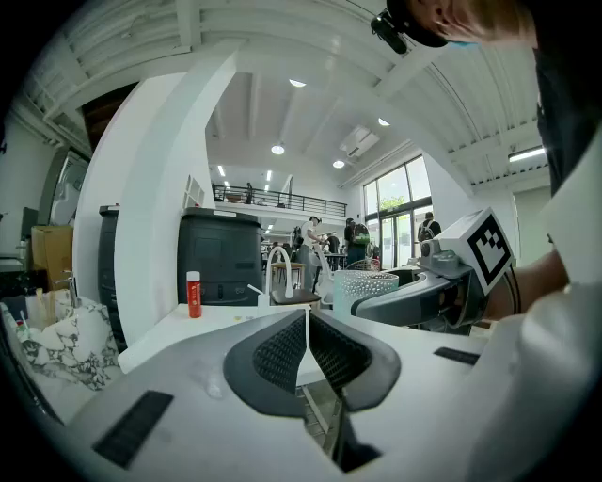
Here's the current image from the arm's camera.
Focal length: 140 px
Tell me how far into the scene the spot at (212,321) sits, measured from the camera. Answer in meters.
approximately 0.52 meters
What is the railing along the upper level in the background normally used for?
It keeps people from falling off the edge of the upper level.
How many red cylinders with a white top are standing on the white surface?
Just one
does the spot at (234,136) exceed 3.5 meters in distance from the camera
(Y/N)
Y
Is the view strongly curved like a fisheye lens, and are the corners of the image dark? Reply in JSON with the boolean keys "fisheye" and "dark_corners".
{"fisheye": true, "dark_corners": true}
